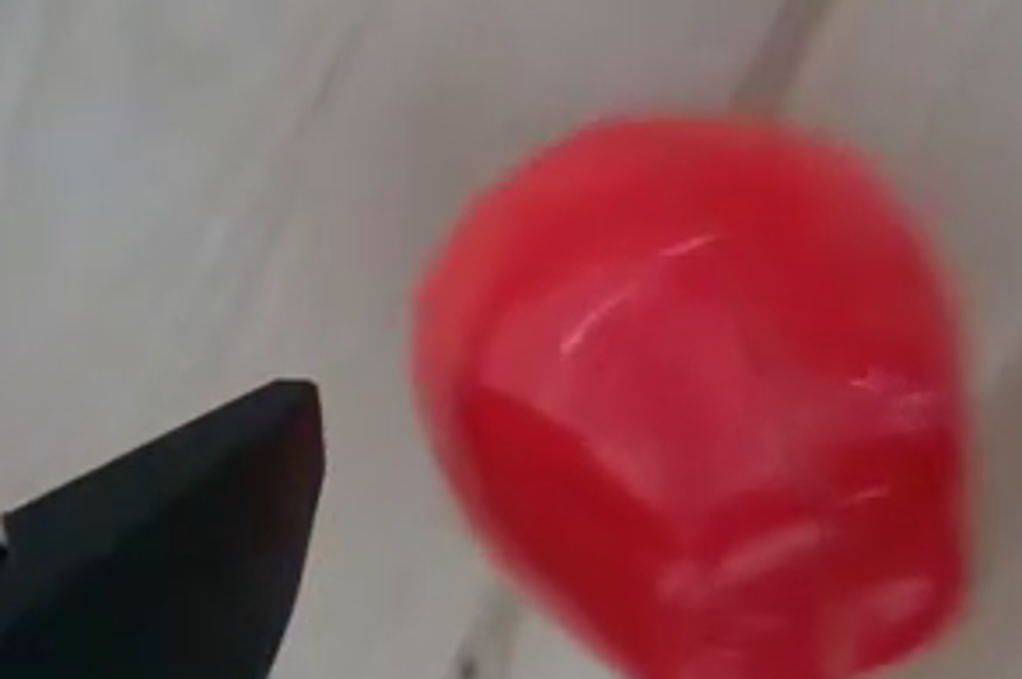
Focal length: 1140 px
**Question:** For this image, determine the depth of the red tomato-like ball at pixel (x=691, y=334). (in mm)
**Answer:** The depth is 102 mm.

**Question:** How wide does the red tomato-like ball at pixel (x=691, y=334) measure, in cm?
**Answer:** Roughly 5.1 cm.

